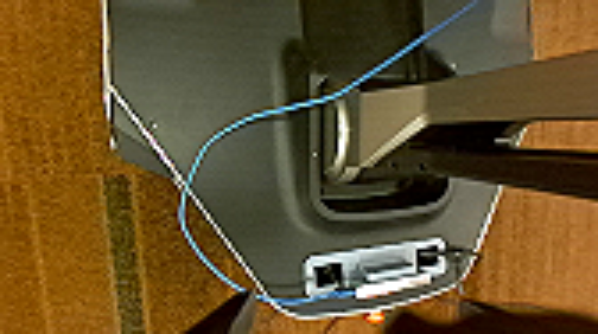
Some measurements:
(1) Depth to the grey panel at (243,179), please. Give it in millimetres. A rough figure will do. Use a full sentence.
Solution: The grey panel at (243,179) appears at a camera distance of 372 millimetres.
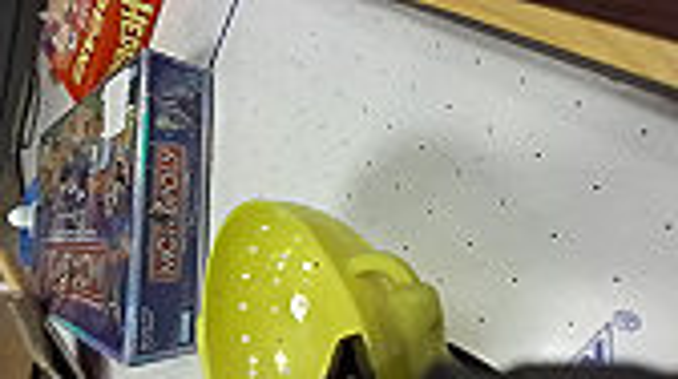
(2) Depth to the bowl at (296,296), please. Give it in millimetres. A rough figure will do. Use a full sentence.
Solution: The bowl at (296,296) appears at a camera distance of 185 millimetres.
